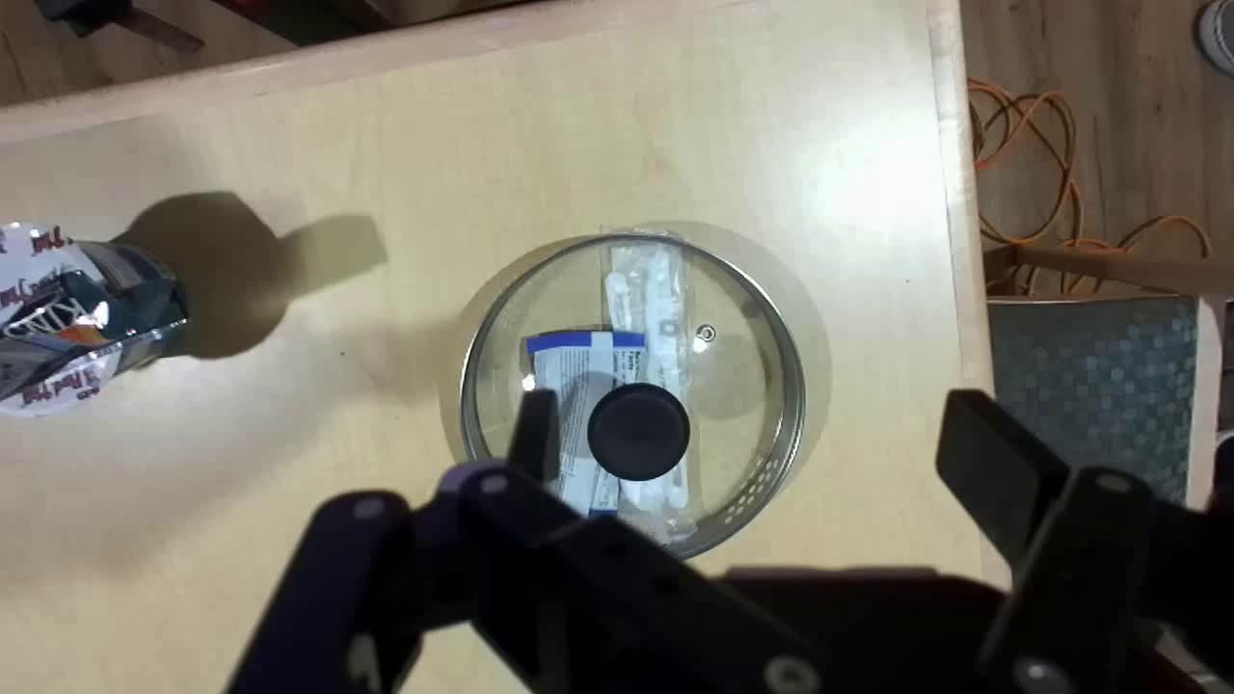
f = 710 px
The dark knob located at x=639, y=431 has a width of 5 cm.
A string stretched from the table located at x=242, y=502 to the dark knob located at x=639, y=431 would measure 28 cm.
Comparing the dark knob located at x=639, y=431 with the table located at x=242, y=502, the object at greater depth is the table.
